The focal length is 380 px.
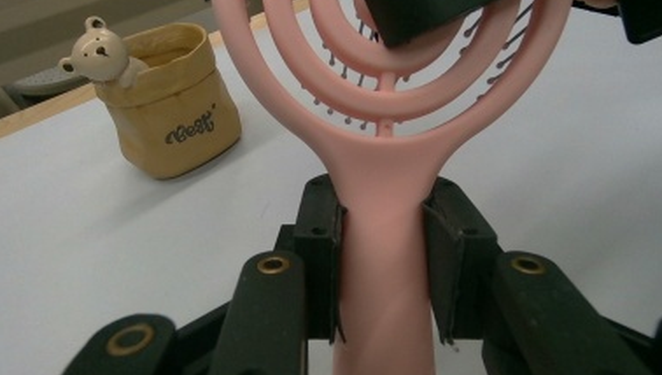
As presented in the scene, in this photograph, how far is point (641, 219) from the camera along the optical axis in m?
0.19

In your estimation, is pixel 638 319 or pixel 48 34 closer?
pixel 638 319

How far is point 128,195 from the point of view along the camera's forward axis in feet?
0.88

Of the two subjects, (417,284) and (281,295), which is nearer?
(281,295)

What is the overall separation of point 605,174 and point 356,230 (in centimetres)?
20.2

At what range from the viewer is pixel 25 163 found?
313 mm

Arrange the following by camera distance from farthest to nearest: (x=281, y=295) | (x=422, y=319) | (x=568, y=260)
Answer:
1. (x=568, y=260)
2. (x=422, y=319)
3. (x=281, y=295)

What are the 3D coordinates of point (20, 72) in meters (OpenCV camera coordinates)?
(-0.974, -0.360, 1.204)

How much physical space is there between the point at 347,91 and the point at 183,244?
185 mm

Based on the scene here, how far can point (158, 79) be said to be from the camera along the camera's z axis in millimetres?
225

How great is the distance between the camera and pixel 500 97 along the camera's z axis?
77 millimetres

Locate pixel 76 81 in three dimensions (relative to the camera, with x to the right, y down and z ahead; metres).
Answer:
(-1.135, -0.473, 1.706)

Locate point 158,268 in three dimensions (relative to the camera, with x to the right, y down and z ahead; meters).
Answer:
(-0.098, 0.046, 0.219)

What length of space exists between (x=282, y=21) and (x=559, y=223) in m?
0.19

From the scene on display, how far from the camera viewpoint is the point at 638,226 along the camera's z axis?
19.0cm

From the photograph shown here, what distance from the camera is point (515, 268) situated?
0.221 feet

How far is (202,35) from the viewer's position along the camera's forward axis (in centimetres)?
25.2

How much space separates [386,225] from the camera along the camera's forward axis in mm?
84

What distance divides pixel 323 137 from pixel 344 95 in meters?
0.01

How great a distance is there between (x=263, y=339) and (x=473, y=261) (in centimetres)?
4.1

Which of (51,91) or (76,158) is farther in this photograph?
(51,91)

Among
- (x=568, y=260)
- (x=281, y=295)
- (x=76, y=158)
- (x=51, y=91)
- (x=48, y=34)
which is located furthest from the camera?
(x=51, y=91)
